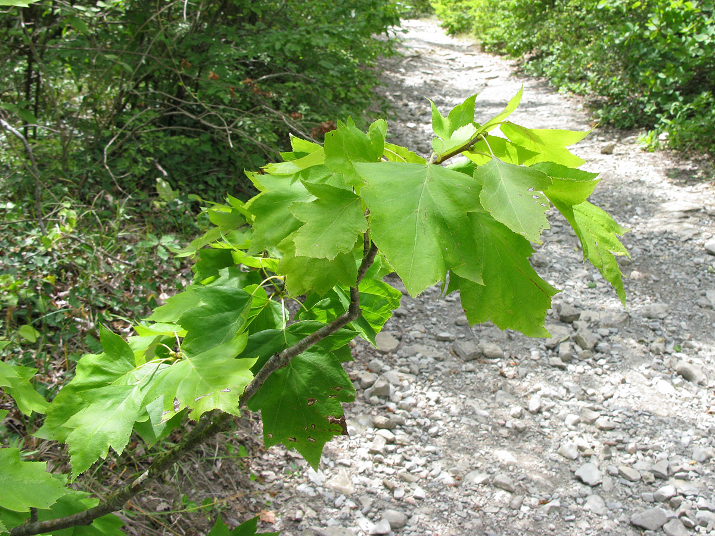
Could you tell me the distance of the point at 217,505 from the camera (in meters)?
2.16

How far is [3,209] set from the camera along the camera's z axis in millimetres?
3082

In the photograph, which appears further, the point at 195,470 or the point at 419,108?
the point at 419,108

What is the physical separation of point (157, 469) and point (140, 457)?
115cm

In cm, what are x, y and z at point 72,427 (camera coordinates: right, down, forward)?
(-47, 26, 85)

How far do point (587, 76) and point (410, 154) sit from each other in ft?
27.5

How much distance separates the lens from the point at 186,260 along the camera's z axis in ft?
10.7

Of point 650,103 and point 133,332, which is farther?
point 650,103

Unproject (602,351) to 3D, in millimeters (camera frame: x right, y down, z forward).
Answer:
(1621, 550, 3410)

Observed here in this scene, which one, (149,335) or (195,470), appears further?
(195,470)

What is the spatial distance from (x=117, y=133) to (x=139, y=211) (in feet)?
1.87

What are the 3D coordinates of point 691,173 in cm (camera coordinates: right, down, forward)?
(338, -95, 521)

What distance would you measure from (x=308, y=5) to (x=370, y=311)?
14.7ft

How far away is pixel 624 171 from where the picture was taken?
5531mm

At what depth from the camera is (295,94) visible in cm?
470

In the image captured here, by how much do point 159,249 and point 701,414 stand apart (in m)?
3.25

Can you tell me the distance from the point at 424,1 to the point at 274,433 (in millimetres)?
12174

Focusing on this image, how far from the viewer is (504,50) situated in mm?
11570

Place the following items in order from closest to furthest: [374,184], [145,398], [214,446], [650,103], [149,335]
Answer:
[374,184]
[145,398]
[149,335]
[214,446]
[650,103]

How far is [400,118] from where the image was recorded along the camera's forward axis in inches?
271

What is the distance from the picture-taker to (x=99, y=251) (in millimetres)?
2926

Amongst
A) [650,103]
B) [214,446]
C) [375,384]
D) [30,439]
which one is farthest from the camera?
[650,103]

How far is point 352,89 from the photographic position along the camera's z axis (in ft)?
15.8
